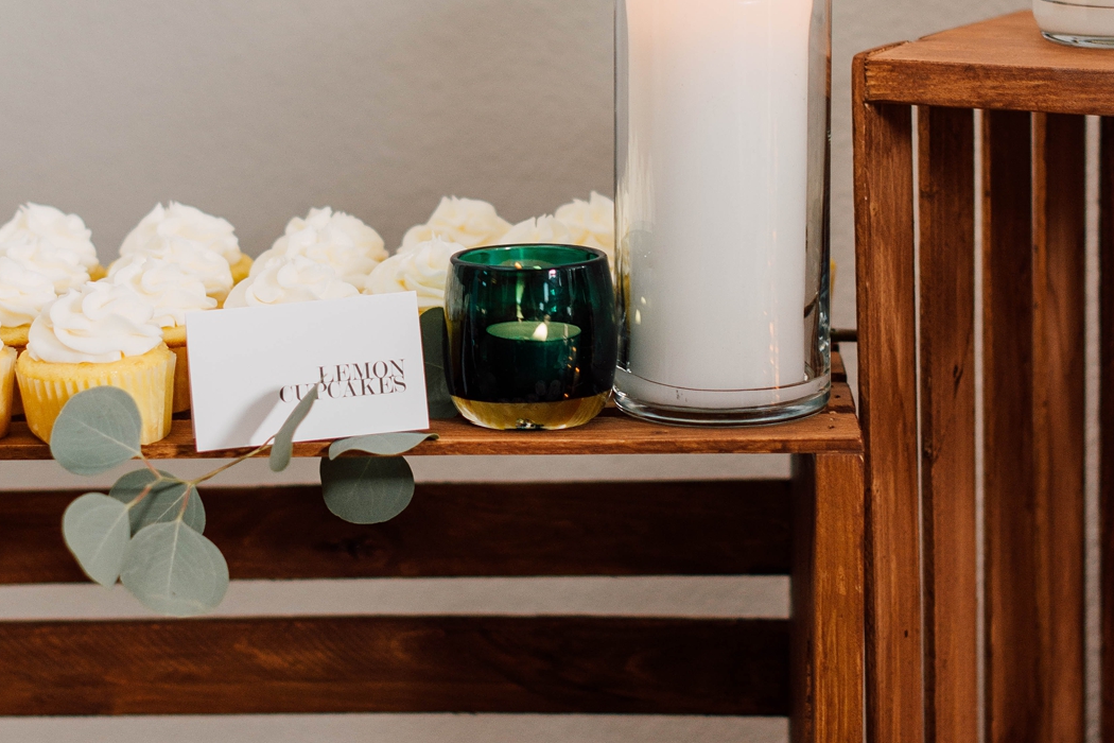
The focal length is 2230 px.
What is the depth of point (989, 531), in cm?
110.3
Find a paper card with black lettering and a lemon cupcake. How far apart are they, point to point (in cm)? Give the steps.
Paper card with black lettering: at (301, 360), depth ≈ 93.5 cm
Lemon cupcake: at (175, 295), depth ≈ 96.9 cm
Difference in the image plane ≈ 6.4 cm
Depth difference = 96.9 - 93.5 = 3.4 cm
Straight-line distance = √(difference in the image plane² + depth difference²) = √(6.4² + 3.4²) = 7.2 cm
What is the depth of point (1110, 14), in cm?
93.0
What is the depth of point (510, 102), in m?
1.221
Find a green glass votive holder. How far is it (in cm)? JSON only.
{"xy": [528, 335], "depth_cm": 91.5}
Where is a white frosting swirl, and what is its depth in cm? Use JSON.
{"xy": [289, 282], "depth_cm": 96.1}
